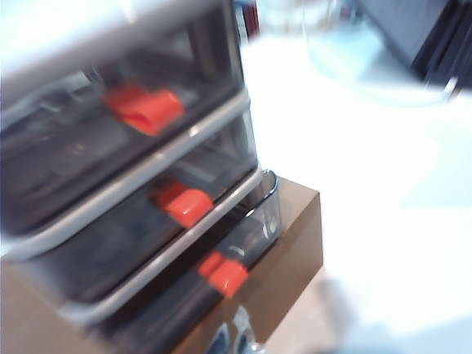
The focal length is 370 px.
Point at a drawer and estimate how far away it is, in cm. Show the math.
Position in the image: (148, 327)
Endpoints: (117, 352), (279, 206)
Span in the image = sqrt((279 - 117)^2 + (352 - 206)^2) = 218 px
Actual span ≈ 12.1 cm
Distance = focal length * actual span / span in the image = 370 * 12.1 / 218 = 20.5 cm
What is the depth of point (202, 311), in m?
0.218
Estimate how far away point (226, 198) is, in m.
0.205
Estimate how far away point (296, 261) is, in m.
0.291
